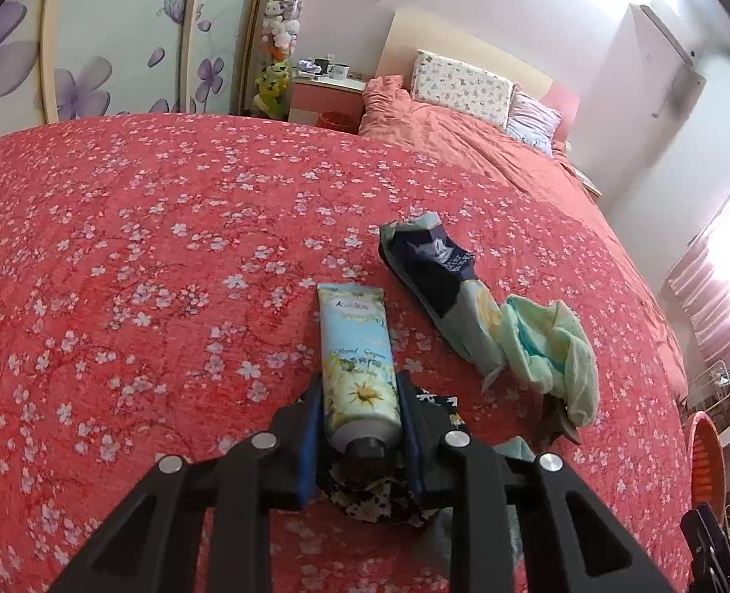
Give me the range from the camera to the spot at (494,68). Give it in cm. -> 148.1 cm
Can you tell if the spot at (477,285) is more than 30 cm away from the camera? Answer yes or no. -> No
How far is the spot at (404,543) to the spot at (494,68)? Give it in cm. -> 224.7 cm
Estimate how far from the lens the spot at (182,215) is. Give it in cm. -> 18.4 cm
